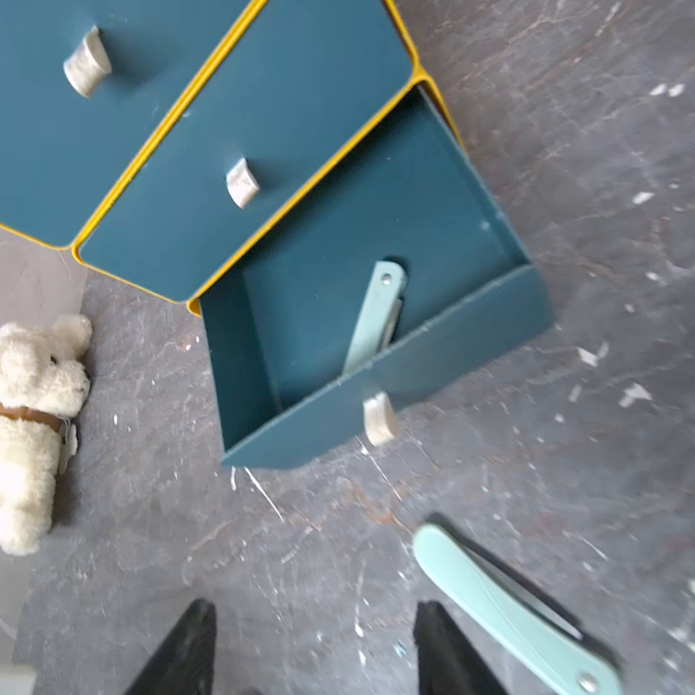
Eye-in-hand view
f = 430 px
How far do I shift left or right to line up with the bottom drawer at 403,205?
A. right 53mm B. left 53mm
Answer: A.
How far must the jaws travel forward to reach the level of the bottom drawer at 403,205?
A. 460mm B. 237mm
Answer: B.
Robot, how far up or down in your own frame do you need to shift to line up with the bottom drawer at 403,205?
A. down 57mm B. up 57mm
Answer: B.
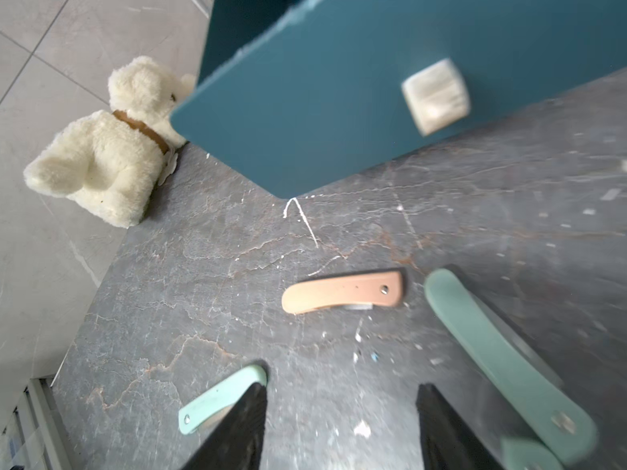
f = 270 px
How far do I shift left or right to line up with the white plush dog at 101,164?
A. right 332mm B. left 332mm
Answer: B.
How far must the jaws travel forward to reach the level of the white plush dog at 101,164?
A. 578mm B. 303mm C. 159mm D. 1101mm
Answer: B.
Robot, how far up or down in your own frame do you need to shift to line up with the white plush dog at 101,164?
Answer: up 12mm
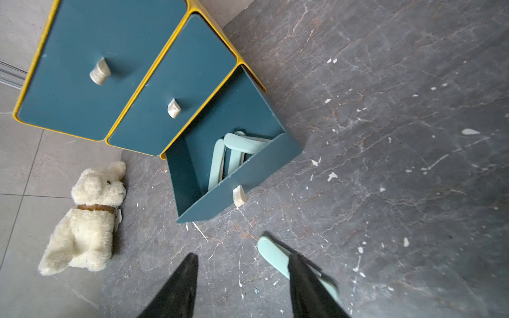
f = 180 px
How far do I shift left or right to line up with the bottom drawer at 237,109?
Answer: left 16mm
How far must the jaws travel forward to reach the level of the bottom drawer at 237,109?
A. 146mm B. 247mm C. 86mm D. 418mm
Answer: B.
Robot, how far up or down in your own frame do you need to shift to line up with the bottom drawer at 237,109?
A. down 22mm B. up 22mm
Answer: B.
